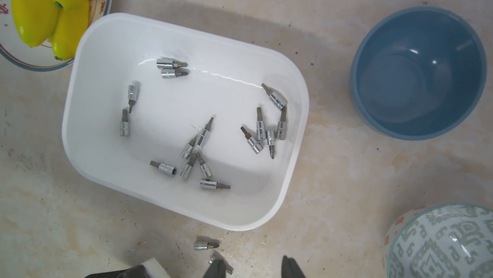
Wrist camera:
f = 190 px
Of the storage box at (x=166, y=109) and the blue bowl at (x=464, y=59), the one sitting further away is the storage box.
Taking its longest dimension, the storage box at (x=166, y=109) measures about 9.5 inches.
